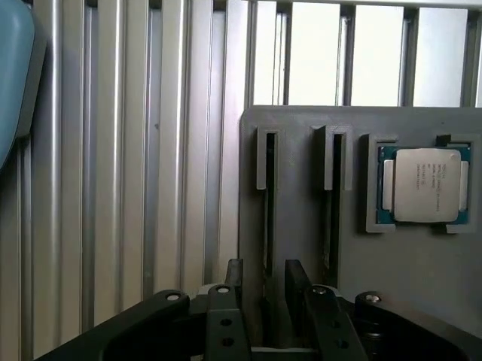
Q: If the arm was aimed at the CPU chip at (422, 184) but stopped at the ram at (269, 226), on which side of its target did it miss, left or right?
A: left
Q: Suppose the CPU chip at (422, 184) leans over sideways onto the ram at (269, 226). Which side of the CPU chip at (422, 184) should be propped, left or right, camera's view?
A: left
